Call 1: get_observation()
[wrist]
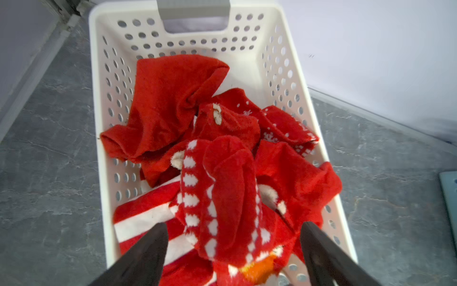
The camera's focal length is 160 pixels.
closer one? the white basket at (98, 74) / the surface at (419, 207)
That's the white basket at (98, 74).

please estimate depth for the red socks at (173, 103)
About 175 millimeters.

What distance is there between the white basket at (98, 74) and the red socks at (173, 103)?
I'd say 68 millimeters.

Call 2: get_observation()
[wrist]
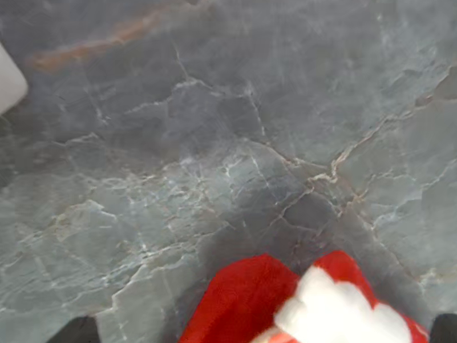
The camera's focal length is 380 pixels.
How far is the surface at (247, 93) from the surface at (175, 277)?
My estimate is 79 millimeters.

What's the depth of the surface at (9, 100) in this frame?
Roughly 146 millimeters.

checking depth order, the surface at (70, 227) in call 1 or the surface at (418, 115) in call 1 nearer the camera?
The surface at (70, 227) in call 1 is the nearer one.

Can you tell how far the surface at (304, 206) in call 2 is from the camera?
Looks like 175 millimeters.

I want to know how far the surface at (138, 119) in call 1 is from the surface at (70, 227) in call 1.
Just about 156 millimeters.

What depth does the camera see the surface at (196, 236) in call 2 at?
169 millimeters from the camera.

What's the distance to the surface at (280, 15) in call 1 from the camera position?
That's 194 millimeters.

